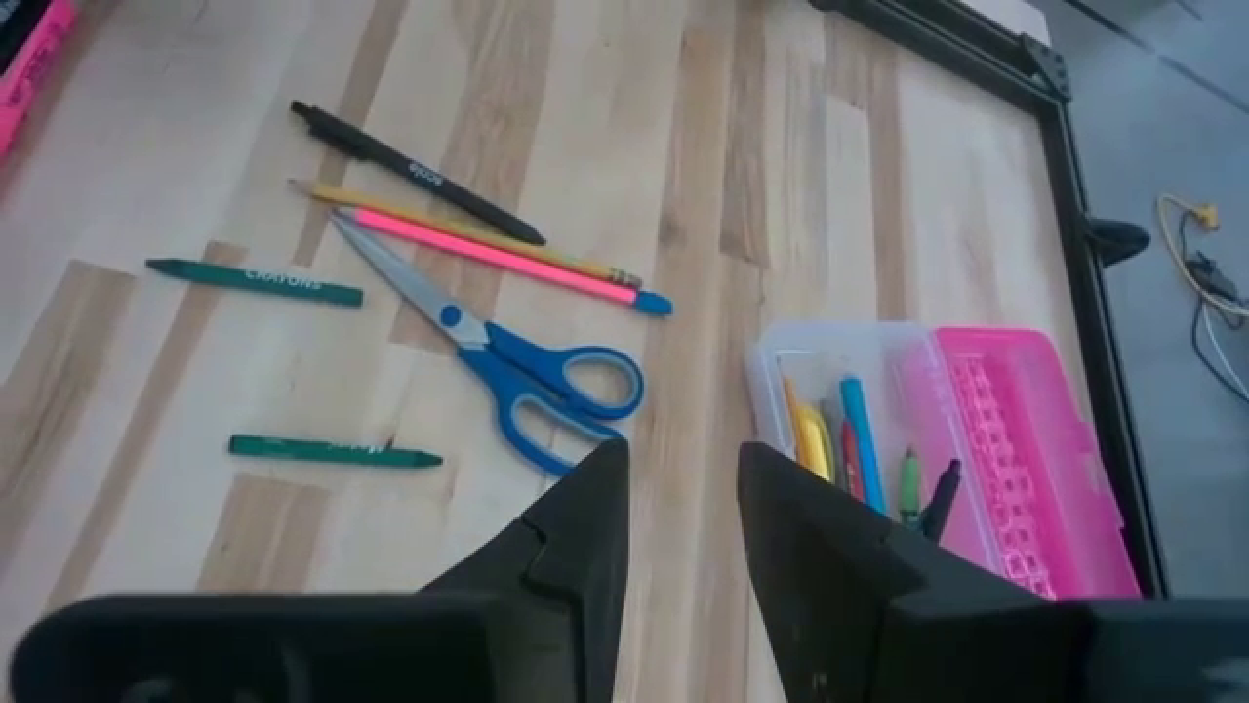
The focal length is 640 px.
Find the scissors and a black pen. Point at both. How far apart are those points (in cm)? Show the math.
Scissors: at (518, 368), depth ~ 32.2 cm
Black pen: at (332, 129), depth ~ 32.5 cm
Difference in the image plane ~ 15.5 cm
Depth difference = 32.5 - 32.2 = 0.3 cm
Straight-line distance = sqrt(difference in the image plane**2 + depth difference**2) = sqrt(15.5**2 + 0.3**2) = 15.5 cm
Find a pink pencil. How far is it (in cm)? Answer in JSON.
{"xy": [644, 301], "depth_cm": 36.7}
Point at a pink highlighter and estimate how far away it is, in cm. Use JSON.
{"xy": [36, 41], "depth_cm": 28.6}
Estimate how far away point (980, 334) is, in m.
0.449
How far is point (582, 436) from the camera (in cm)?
32.9
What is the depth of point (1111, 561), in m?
0.432
